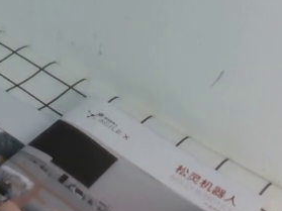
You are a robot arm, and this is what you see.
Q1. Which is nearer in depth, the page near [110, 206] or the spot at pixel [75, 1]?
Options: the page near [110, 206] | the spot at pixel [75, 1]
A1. the page near [110, 206]

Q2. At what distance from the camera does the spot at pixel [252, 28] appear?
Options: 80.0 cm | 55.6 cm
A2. 55.6 cm

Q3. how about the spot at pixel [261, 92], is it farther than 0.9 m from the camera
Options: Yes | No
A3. No

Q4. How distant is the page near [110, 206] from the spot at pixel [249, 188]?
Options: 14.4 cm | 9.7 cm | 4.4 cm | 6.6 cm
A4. 14.4 cm

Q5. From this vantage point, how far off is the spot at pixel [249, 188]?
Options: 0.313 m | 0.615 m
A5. 0.615 m

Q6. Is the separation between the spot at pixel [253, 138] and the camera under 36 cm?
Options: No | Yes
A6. No

